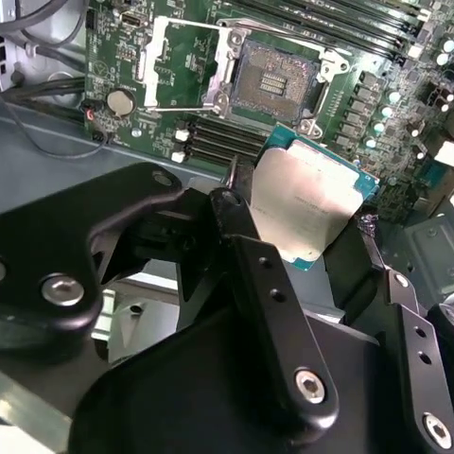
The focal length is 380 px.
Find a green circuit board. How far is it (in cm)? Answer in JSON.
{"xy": [382, 61], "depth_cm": 28.0}
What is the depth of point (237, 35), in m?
0.27
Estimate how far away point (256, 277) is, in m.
0.08
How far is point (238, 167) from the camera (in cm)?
13.6
